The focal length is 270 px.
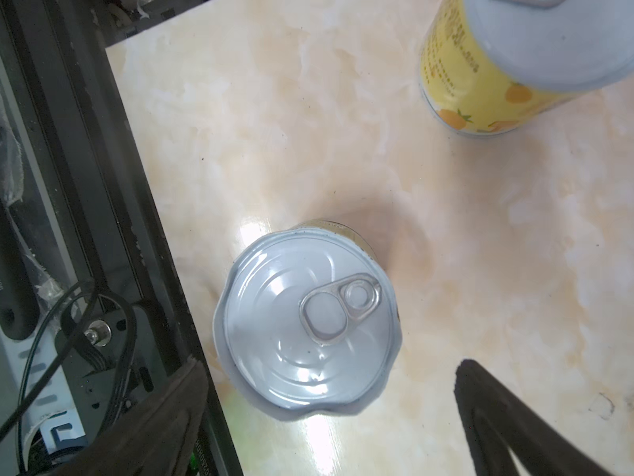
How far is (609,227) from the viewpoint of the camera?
0.143 metres

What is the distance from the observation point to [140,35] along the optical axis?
6.56 inches

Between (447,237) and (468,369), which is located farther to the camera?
(447,237)

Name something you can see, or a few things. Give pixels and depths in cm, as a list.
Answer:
- marbled floor (478,247): 15.3 cm
- black frame rail (86,165): 17.5 cm

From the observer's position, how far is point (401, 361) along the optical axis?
0.544 ft

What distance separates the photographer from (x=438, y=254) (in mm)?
156

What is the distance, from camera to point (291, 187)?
163mm

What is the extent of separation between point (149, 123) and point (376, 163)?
145 mm

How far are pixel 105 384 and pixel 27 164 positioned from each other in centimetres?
14.1

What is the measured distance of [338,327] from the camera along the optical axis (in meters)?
0.105

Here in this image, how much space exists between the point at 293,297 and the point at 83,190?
6.58 inches

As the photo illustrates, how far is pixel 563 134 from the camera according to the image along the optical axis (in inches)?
5.57

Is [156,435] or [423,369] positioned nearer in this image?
[156,435]

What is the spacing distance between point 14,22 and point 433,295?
1.019 ft

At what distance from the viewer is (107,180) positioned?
0.174 meters

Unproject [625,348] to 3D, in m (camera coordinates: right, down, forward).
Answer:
(0.178, 0.059, 0.149)

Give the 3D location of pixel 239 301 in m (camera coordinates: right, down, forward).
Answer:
(-0.031, 0.024, 0.111)

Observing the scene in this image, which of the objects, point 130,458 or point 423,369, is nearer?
point 130,458
